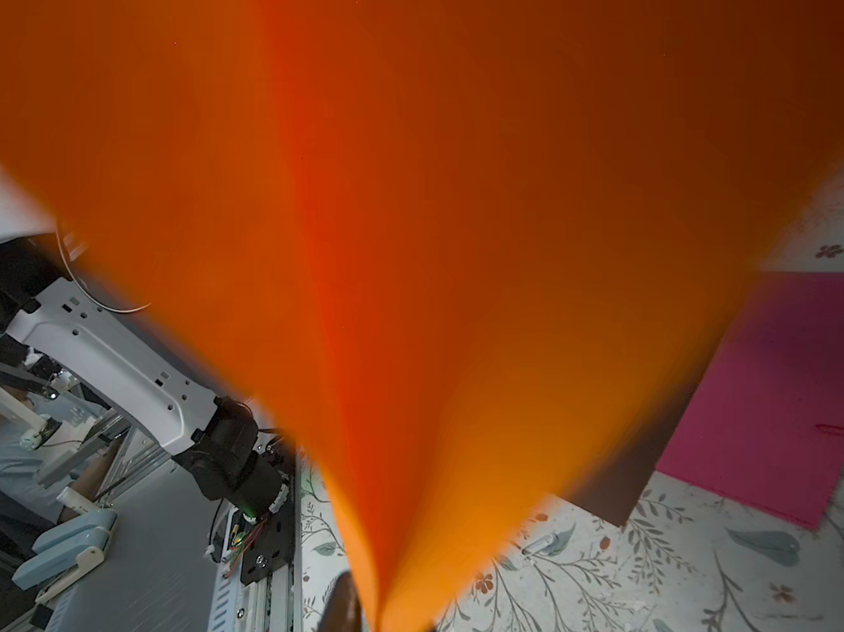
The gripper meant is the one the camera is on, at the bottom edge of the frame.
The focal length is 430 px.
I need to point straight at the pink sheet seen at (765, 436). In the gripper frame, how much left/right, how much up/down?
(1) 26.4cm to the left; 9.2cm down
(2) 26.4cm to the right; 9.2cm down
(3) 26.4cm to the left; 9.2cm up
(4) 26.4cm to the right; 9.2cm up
2
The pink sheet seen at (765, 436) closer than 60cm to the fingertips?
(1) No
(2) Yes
2
